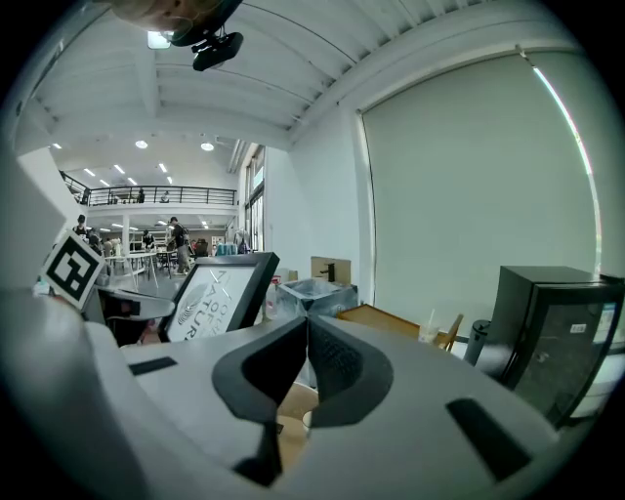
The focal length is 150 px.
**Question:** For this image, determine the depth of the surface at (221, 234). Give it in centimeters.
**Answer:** Relative to the camera, the surface at (221, 234) sits at a depth of 628.1 centimeters.

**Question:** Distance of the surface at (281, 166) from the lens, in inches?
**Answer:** The range from the camera to the surface at (281, 166) is 90.2 inches.

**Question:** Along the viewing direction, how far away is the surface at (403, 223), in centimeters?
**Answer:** From the viewpoint of this photo, the surface at (403, 223) is 105.2 centimeters away.

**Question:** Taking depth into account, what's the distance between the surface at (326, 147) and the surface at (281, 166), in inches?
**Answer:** The Euclidean distance from the surface at (326, 147) to the surface at (281, 166) measures 45.1 inches.

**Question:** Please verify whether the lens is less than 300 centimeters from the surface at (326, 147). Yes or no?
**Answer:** yes

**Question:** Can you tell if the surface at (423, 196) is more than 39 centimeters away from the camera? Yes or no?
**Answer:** yes

